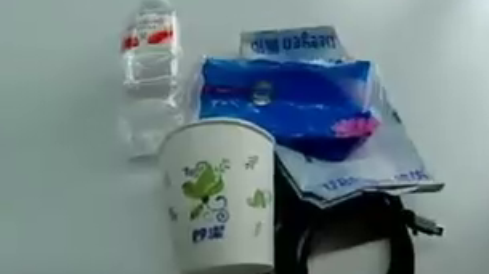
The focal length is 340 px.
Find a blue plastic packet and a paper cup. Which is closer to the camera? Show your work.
Blue plastic packet: pixel (308, 101), depth ≈ 25.8 cm
Paper cup: pixel (217, 161), depth ≈ 17.6 cm
Comparison: 17.6 < 25.8
Closer: paper cup
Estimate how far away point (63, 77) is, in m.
0.273
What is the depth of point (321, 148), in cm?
23.8
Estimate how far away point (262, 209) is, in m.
0.178
